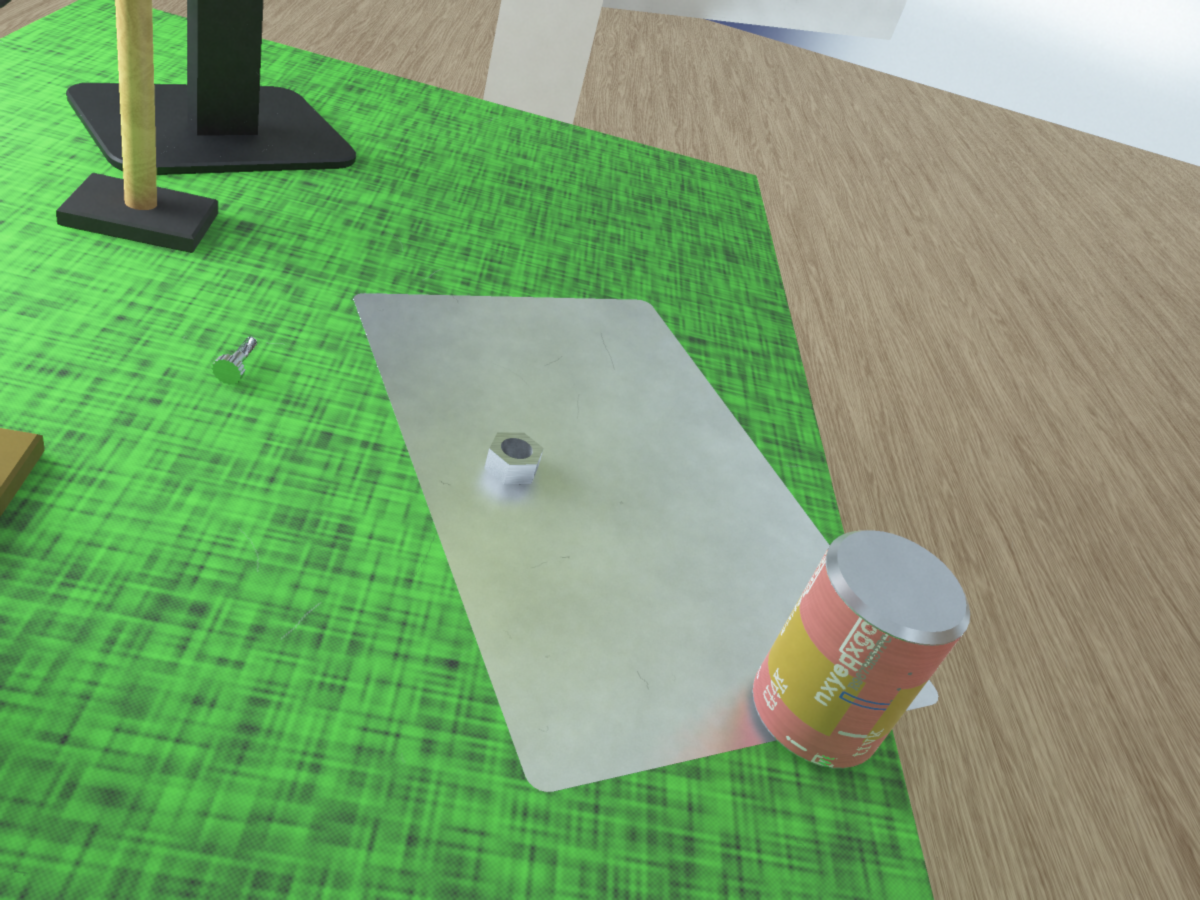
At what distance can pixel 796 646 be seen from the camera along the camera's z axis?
479 mm

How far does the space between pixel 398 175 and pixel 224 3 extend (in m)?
0.20

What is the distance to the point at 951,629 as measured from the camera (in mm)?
443

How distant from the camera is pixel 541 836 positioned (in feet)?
1.41

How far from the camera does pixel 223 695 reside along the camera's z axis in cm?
44.3

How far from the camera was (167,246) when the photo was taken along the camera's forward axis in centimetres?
71.5

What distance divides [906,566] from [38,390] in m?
0.50

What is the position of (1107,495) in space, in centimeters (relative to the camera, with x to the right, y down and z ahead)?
(112.6, 10.1, 211.1)

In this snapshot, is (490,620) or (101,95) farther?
(101,95)

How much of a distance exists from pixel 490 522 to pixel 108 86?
622 millimetres

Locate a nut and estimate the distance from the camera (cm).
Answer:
[513,458], 60.4 cm

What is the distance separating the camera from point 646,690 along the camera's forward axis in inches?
20.07

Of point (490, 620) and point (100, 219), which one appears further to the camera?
point (100, 219)

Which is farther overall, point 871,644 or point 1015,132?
point 1015,132

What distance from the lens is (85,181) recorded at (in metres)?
0.73

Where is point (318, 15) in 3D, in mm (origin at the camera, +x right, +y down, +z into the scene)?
(-953, -1472, 3222)

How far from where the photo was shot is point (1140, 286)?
3.27 metres

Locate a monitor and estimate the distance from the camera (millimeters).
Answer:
[219, 106], 846 millimeters

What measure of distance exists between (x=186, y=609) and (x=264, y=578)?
0.137 ft
